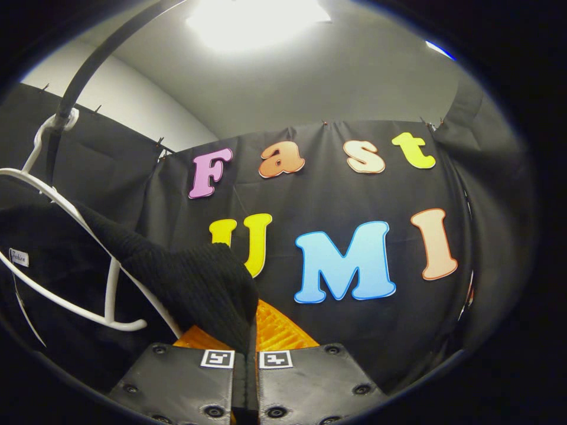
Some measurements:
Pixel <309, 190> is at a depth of 76.1 centimeters.
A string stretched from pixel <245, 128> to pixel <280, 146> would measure 192.0 centimeters.
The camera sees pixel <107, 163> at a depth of 66.5 centimeters.
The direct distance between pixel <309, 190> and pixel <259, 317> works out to 69.2 centimeters.
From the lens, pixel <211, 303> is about 9.4 centimeters away.
